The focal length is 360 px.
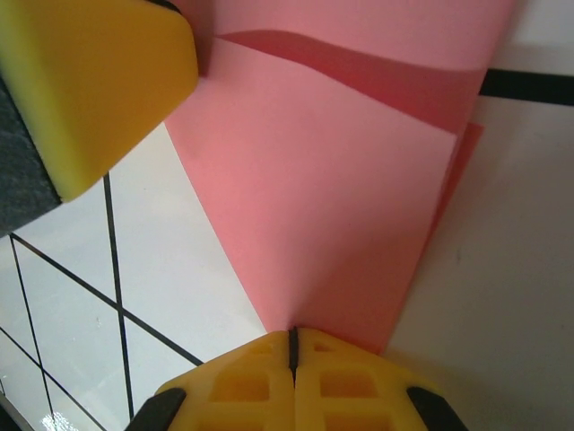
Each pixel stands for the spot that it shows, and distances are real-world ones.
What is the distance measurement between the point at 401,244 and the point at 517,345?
0.027m

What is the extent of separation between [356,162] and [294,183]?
0.051 feet

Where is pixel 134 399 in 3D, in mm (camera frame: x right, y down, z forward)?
(-71, 84, 164)

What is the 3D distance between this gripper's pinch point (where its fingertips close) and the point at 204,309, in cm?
3.6

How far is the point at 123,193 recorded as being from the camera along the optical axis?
4.75 inches

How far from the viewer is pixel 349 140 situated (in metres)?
0.069

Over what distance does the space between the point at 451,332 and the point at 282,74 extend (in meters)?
0.062

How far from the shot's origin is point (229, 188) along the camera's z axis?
0.298ft

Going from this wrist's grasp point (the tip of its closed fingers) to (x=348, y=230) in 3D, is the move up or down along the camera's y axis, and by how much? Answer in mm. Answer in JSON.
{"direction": "up", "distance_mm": 32}

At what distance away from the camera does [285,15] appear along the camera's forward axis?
0.224ft

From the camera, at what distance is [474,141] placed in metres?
0.059

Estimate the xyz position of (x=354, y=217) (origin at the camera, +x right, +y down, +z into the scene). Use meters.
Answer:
(0.014, 0.000, 0.074)

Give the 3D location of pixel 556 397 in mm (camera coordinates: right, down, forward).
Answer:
(49, 32, 63)

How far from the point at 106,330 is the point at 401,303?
0.140 meters

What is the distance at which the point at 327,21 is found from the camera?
0.065 m

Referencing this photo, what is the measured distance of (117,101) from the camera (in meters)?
0.062

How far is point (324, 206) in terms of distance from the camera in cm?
7.7

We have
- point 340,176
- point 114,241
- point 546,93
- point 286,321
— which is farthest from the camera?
point 114,241

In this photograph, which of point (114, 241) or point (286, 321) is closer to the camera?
point (286, 321)

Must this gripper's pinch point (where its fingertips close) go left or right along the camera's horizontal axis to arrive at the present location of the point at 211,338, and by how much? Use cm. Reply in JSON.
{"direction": "left", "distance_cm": 2.7}

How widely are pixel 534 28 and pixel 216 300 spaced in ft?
0.319

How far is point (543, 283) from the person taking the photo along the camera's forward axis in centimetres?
5.9

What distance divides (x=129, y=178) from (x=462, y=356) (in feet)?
0.349

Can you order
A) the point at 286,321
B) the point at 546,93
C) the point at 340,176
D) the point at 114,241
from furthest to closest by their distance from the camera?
the point at 114,241 → the point at 286,321 → the point at 340,176 → the point at 546,93

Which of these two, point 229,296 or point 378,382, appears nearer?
point 378,382

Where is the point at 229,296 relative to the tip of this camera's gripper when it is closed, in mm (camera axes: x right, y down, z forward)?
(-19, -11, 12)

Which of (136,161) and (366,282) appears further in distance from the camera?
(136,161)
